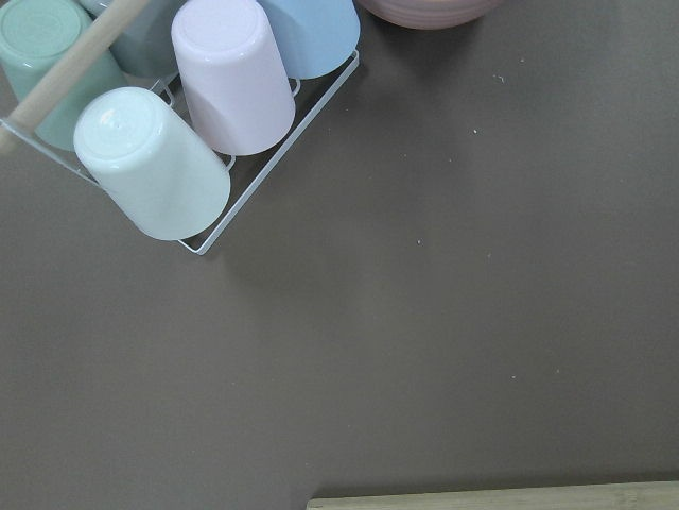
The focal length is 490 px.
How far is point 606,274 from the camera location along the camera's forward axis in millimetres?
412

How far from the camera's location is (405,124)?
1.439 feet

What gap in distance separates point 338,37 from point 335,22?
0.012 meters

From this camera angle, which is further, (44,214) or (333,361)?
(44,214)

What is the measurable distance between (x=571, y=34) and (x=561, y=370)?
11.70 inches

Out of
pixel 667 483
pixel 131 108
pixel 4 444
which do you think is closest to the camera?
pixel 131 108

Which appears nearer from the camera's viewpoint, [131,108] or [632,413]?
[131,108]

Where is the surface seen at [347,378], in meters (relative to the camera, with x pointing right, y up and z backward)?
(0.006, -0.100, -0.408)

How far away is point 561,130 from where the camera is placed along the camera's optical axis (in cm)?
43.1

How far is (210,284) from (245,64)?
200 mm

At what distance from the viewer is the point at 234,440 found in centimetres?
40.5

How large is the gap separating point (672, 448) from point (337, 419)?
0.876 feet

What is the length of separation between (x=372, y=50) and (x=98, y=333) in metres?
0.348

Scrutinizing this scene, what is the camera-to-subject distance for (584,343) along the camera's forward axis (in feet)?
1.327

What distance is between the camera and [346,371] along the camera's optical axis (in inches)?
16.11

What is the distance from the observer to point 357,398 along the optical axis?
406 millimetres

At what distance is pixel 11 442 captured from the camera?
0.412m

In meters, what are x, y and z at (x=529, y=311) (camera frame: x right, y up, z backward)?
(0.158, -0.045, -0.410)

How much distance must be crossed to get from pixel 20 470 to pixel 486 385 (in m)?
0.392

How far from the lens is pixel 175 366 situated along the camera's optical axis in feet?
1.365

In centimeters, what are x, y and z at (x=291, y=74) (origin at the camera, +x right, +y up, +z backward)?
(-3.5, 13.1, -35.5)

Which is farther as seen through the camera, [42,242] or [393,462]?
[42,242]

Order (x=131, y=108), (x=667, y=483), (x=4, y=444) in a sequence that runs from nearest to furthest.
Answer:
(x=131, y=108) → (x=667, y=483) → (x=4, y=444)
